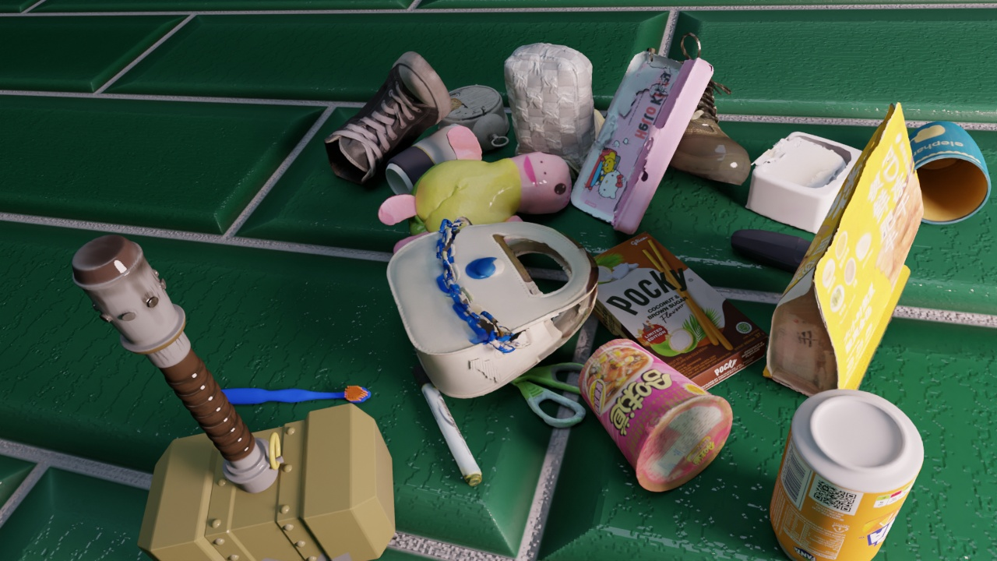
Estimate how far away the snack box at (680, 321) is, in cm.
72.4
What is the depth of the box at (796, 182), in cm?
81.3
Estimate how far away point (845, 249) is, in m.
0.545
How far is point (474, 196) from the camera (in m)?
0.805
